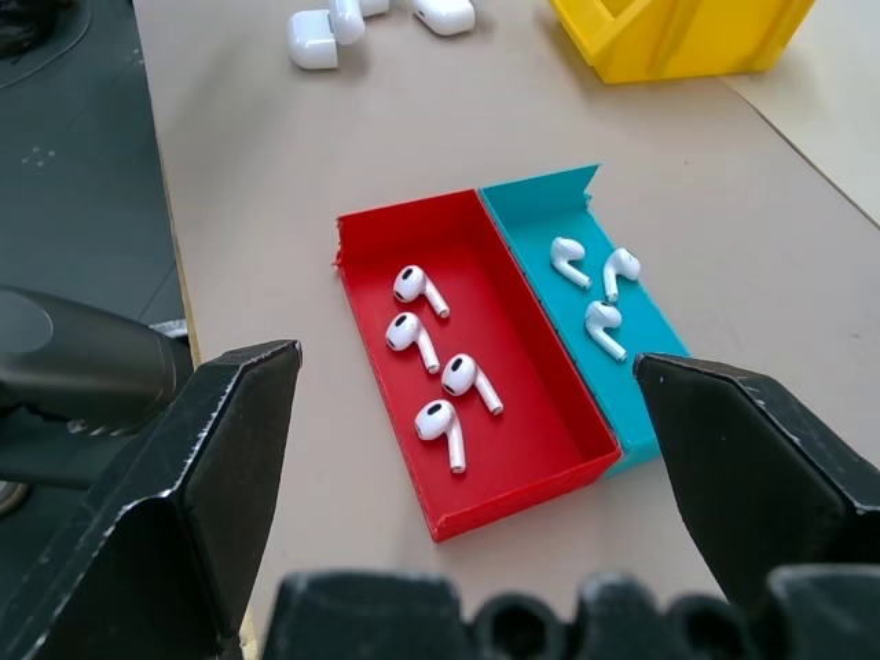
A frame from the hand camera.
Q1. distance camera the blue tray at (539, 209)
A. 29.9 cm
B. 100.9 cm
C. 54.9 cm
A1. A.

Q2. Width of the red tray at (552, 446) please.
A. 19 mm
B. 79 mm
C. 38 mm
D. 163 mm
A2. B.

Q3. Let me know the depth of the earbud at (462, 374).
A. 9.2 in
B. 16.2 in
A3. A.

